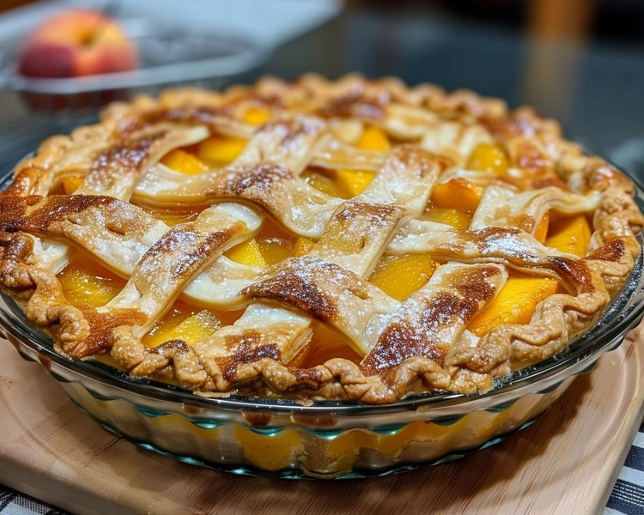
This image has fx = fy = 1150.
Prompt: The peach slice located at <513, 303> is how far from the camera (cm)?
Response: 45.8

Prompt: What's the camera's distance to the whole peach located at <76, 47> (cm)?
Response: 75.2

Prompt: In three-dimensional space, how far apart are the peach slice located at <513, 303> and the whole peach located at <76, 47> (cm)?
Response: 40.9

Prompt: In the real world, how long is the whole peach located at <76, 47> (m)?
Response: 0.074

